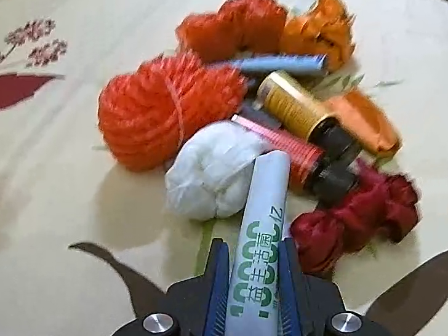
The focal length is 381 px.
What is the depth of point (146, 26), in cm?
31.8
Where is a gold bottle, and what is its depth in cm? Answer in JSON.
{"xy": [296, 104], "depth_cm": 20.9}
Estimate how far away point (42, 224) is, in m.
0.17
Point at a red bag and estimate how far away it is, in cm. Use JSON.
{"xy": [351, 215], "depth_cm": 15.4}
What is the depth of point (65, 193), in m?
0.19
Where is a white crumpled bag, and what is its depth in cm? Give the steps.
Position in the image: (209, 179)
Edges: (187, 218), (244, 127)
Size in the image = √((244 - 187)² + (218 - 127)²) = 107 px
Real size ≈ 4.8 cm
Depth = focal length × real size / size in the image = 381 × 4.8 / 107 = 17.1 cm
